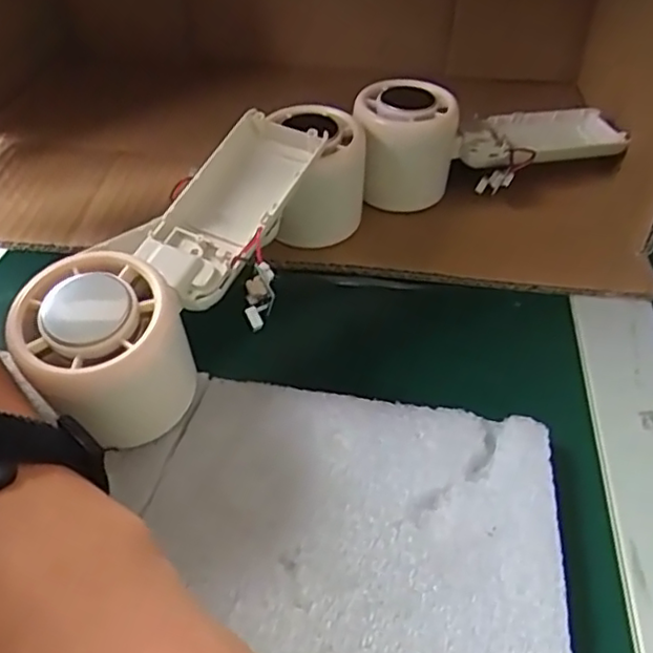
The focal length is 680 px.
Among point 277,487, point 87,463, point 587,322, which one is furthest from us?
point 587,322

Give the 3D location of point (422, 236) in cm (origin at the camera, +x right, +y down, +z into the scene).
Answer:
(5.2, -4.8, 36.3)

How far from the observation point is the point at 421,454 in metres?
0.260

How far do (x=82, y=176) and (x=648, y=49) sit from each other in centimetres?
55.8

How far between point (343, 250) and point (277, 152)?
0.065m

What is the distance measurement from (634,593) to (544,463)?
5.2 centimetres

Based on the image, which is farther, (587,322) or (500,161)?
(500,161)

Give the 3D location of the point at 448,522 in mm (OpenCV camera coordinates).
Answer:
(43, 69, 238)

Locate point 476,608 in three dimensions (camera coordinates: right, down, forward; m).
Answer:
(0.048, 0.090, 0.215)

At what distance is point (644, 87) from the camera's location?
0.735 meters

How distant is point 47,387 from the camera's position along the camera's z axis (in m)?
0.226

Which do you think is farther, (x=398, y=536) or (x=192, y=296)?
(x=192, y=296)

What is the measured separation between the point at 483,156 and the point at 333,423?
194mm

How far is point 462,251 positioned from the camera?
0.354 metres

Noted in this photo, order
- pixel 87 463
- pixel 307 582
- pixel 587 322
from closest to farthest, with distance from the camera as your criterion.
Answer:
1. pixel 87 463
2. pixel 307 582
3. pixel 587 322

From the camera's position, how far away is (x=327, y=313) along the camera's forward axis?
0.352 metres

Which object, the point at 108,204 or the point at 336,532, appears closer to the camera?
the point at 336,532

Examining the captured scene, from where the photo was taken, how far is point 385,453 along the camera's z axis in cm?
26.0

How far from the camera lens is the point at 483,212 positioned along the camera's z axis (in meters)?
0.384

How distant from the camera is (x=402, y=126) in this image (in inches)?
13.68

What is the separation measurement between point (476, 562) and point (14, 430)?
15.1 cm

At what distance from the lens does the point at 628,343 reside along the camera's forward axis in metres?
0.324

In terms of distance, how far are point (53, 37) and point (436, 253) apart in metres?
0.386
